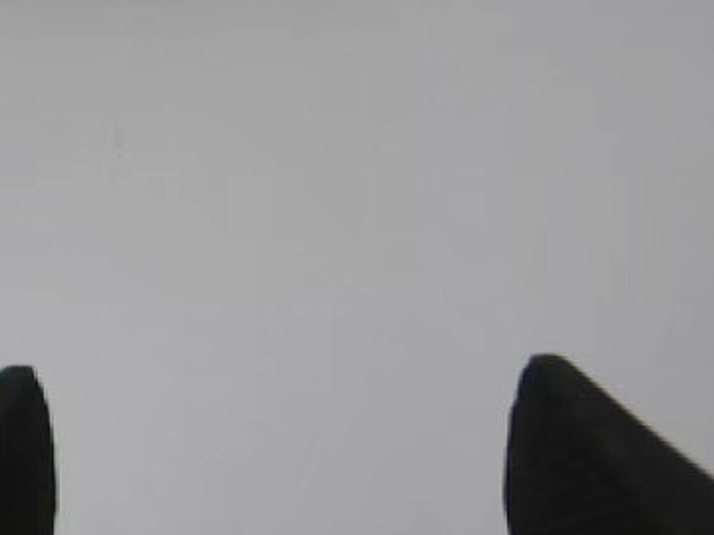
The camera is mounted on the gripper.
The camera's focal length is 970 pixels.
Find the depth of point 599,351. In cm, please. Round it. 39 centimeters.
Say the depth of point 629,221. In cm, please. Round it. 43 centimeters.
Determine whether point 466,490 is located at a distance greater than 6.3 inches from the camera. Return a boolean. True
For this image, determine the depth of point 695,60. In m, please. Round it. 0.49 meters.
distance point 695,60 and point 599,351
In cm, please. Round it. 19 centimeters.
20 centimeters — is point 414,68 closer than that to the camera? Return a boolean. False
